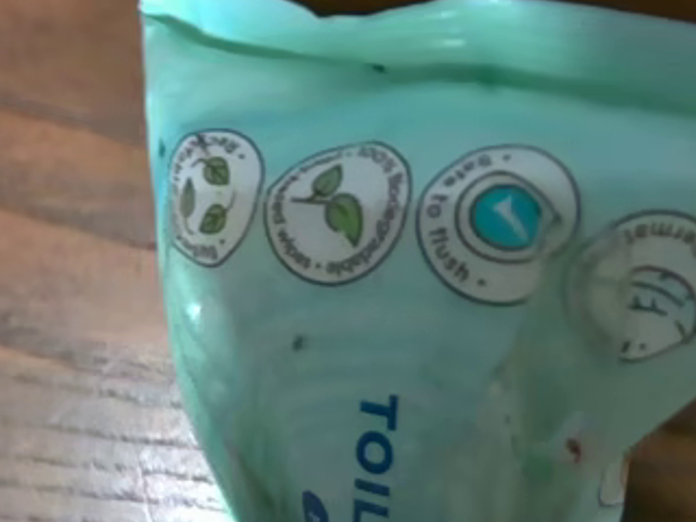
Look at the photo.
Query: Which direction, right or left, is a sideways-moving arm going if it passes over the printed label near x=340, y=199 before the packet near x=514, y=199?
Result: right
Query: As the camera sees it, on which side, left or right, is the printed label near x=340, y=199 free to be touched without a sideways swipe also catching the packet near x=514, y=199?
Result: left
